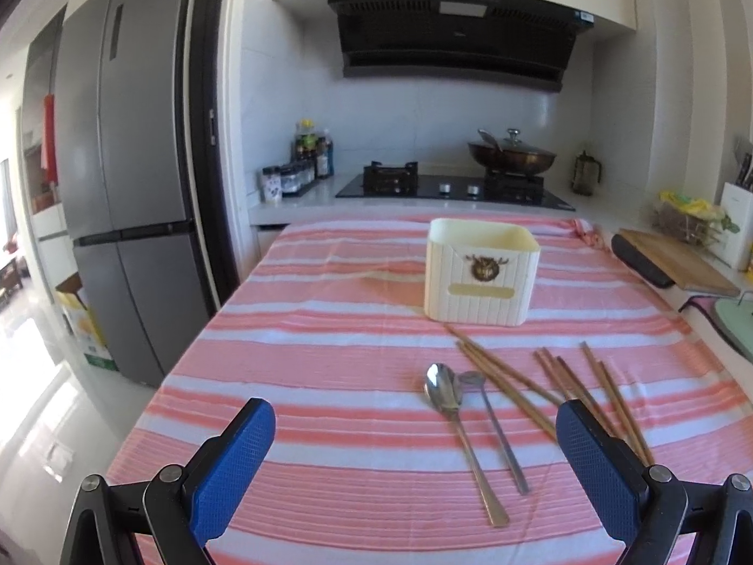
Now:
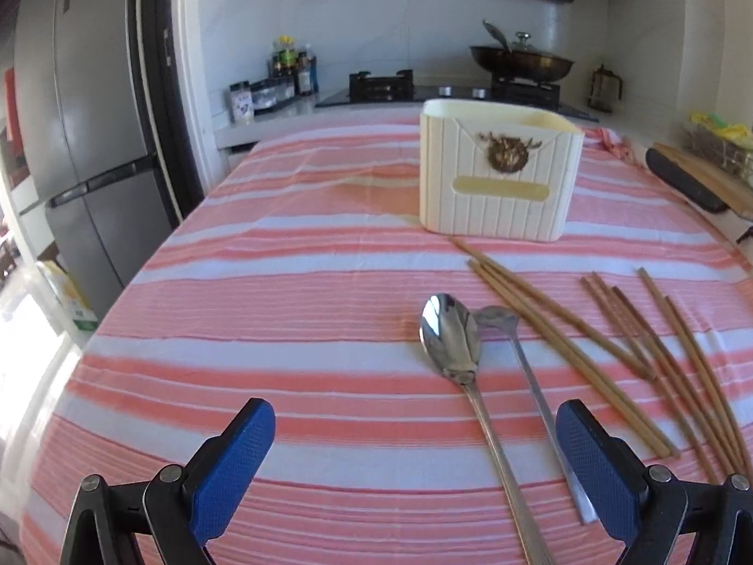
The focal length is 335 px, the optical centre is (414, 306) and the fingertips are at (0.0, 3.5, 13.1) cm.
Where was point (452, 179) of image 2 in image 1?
[447, 285]
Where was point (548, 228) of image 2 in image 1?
[514, 317]
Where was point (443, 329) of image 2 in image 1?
[439, 384]
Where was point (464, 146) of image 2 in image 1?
[456, 264]
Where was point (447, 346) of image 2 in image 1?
[441, 394]
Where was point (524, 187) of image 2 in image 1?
[496, 290]
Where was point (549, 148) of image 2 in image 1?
[513, 263]
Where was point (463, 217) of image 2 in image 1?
[454, 311]
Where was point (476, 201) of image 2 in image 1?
[463, 300]
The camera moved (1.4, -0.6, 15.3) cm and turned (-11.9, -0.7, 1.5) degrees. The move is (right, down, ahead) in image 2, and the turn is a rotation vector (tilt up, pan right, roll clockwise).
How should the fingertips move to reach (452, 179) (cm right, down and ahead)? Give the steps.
Same point in image 1: (447, 285)
Lens distortion: too large to triangulate
Depth by eye ~ 30.2 cm
Right of the camera ~ 3.7 cm
Down from the camera ~ -12.2 cm
From the fingertips = (right, down, depth) - fingertips = (3.7, -12.2, 30.2) - (0.0, 3.5, 13.1) = (3.7, -15.7, 17.1) cm
Would the fingertips close on that exact spot? no
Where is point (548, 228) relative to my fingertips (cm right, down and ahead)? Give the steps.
Same point in image 1: (514, 317)
Lens distortion: too large to triangulate
Depth by eye ~ 32.6 cm
Right of the camera ~ 14.2 cm
Down from the camera ~ -8.3 cm
From the fingertips = (right, down, depth) - fingertips = (14.2, -8.3, 32.6) - (0.0, 3.5, 13.1) = (14.2, -11.8, 19.5) cm
Would the fingertips close on that exact spot? no
